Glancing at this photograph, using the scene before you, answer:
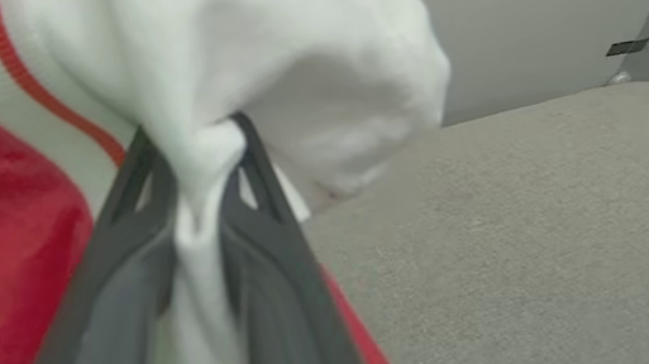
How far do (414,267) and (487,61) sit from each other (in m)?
0.421

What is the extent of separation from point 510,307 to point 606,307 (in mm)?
62

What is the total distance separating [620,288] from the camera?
0.458 meters

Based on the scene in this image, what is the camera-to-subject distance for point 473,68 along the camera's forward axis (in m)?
0.778

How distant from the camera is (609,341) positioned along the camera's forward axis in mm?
423

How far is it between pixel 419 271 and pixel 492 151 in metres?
0.169

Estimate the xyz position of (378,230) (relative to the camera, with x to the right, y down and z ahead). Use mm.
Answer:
(35, 32, 458)

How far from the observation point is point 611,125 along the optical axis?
24.47 inches

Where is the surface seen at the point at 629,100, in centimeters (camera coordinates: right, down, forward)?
(28.4, -8.2, 66.2)

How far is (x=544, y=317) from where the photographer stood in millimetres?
426

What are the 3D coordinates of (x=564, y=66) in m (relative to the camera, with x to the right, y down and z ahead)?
(0.296, -0.150, 0.853)

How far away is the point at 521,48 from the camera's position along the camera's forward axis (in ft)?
2.600

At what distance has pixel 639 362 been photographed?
41.6 cm

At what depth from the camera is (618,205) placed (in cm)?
52.7

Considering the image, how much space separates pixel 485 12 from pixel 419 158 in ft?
0.880

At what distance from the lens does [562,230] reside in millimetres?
491
